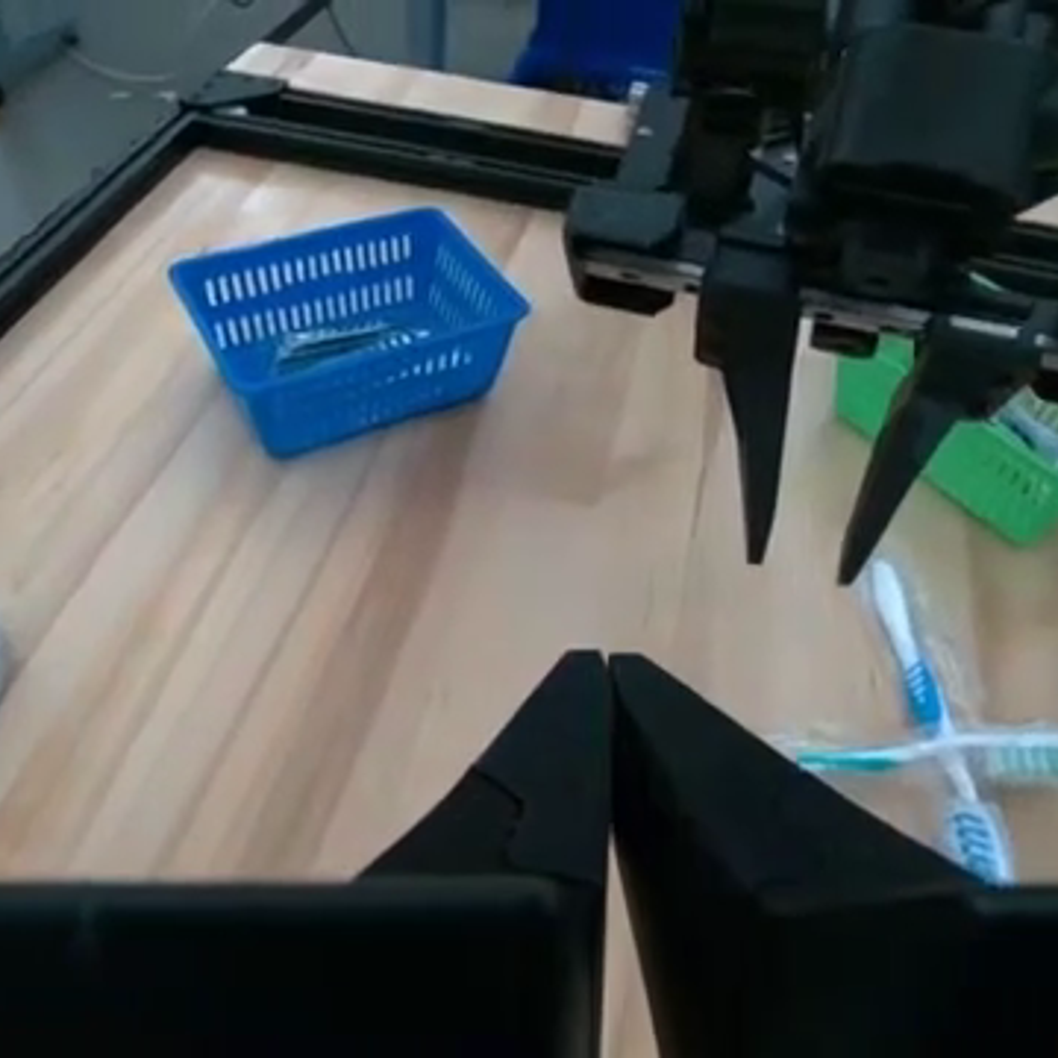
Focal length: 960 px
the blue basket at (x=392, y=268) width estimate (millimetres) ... 157
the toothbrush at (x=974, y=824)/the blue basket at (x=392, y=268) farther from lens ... blue basket
